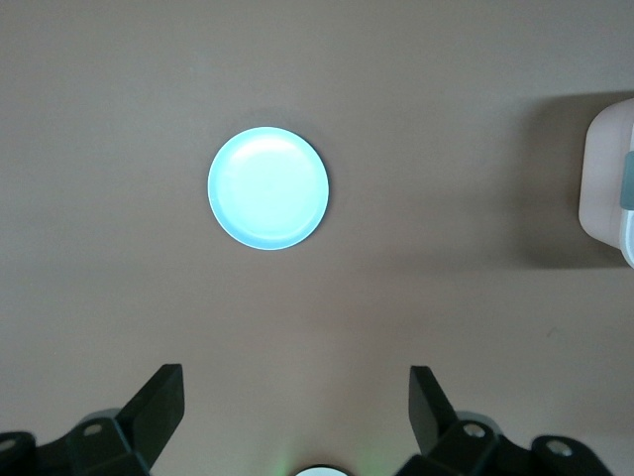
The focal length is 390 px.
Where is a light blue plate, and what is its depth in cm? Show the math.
Location: (267, 185)
Opposite edges: (268, 127), (268, 249)
Size in pixels = 249 - 127 = 122 px
Physical size ~ 18.4 cm
Distance from the camera = focal length * physical size / size in pixels = 390 * 18.4 / 122 = 58.8 cm
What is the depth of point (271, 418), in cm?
68.9
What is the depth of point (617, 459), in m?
0.665
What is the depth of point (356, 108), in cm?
56.3
